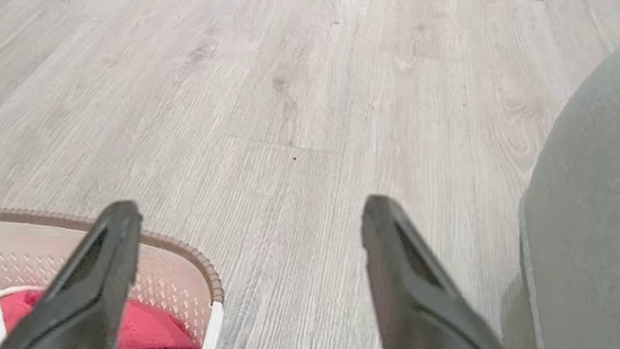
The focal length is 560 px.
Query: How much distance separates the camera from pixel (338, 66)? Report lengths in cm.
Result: 102.9
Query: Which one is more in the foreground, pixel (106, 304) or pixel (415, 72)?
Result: pixel (106, 304)
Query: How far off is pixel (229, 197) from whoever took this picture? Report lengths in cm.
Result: 76.6
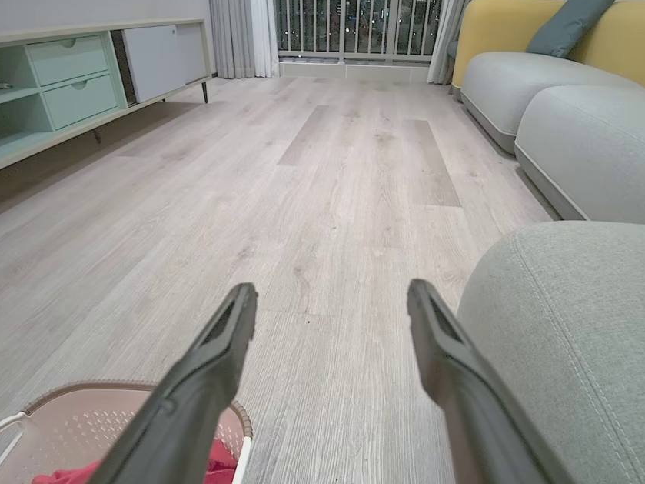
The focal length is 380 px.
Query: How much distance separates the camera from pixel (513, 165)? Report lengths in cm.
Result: 171.3
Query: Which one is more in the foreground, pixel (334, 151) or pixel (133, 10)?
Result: pixel (334, 151)
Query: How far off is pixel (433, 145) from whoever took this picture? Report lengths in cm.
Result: 197.0
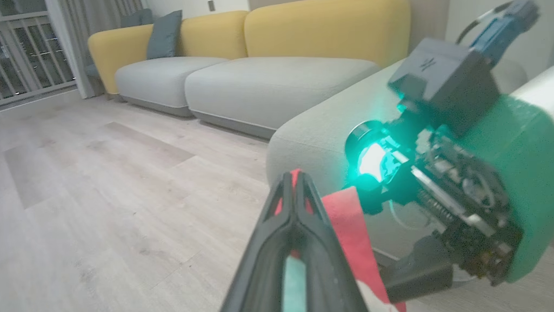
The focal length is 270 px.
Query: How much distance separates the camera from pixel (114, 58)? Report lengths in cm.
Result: 276.0
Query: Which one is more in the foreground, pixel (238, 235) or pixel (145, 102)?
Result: pixel (238, 235)
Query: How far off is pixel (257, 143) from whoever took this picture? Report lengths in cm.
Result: 153.1
